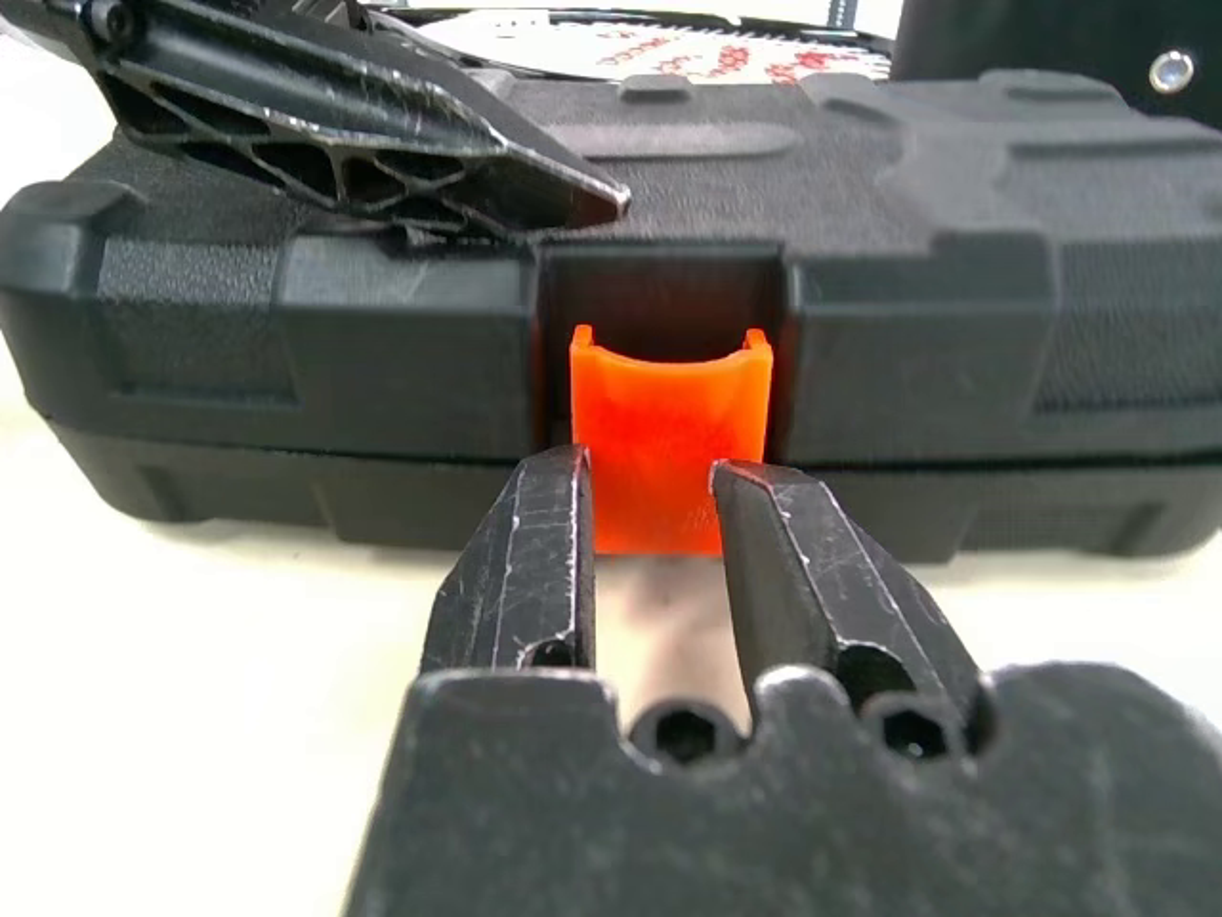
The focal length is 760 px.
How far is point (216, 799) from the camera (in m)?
0.11
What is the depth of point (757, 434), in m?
0.11
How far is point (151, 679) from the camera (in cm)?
12.4
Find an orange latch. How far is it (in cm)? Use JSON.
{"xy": [655, 425], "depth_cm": 11.0}
